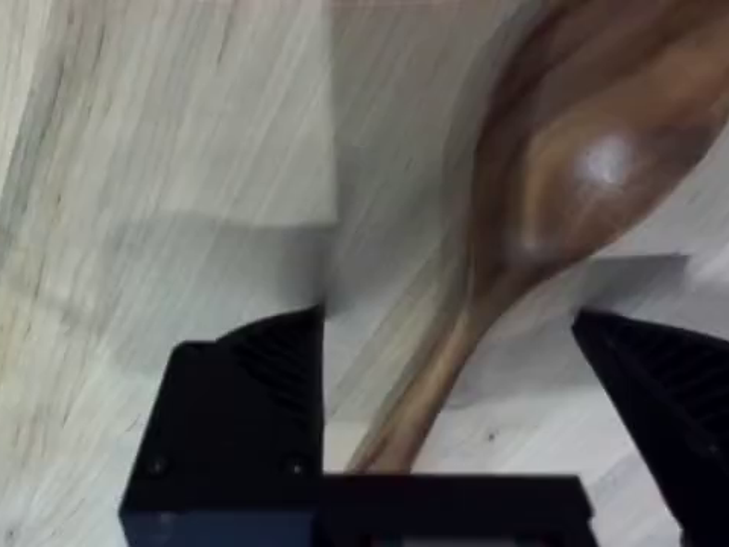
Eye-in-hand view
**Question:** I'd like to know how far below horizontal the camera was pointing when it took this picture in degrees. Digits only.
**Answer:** 59

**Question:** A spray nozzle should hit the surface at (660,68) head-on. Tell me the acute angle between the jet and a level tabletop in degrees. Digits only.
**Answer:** 84

